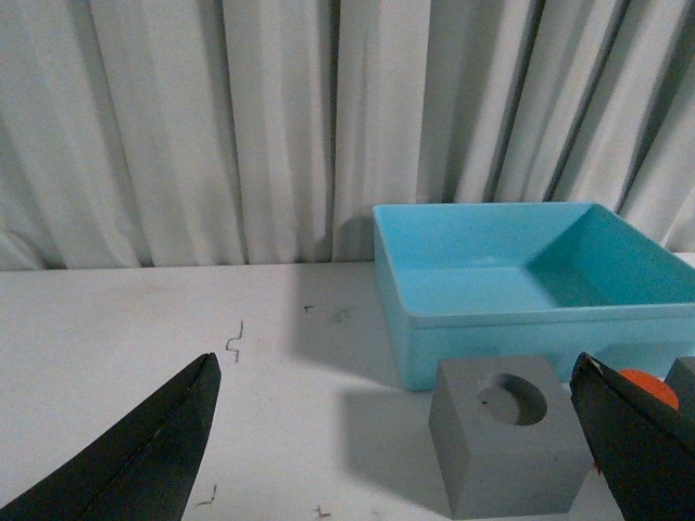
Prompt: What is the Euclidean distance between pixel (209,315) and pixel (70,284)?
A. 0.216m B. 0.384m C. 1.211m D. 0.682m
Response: A

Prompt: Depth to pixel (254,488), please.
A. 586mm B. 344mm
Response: B

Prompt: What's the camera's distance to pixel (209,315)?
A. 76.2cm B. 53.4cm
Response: B

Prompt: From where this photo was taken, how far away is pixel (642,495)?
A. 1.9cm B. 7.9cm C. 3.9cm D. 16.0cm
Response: B

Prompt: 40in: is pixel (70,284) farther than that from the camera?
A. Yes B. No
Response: B

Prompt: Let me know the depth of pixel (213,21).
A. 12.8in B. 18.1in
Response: B

